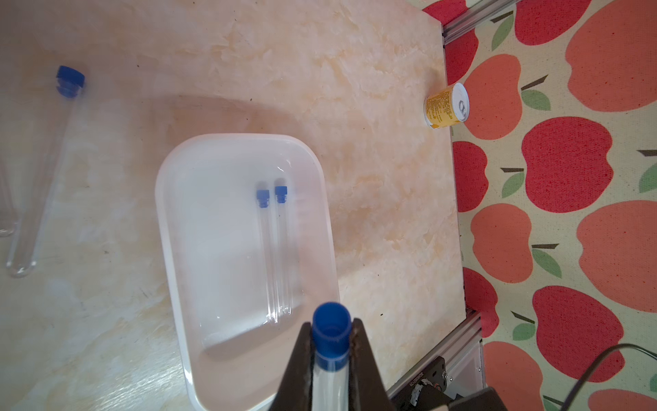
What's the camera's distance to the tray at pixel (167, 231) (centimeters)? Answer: approx. 18.2 centimeters
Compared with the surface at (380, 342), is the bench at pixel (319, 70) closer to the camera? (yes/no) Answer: yes
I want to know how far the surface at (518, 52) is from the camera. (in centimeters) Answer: approx. 52.6 centimeters
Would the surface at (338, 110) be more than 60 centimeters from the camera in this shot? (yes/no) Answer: no
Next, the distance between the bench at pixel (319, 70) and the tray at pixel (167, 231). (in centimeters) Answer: approx. 29.6 centimeters
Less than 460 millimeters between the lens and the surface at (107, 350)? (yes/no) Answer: yes
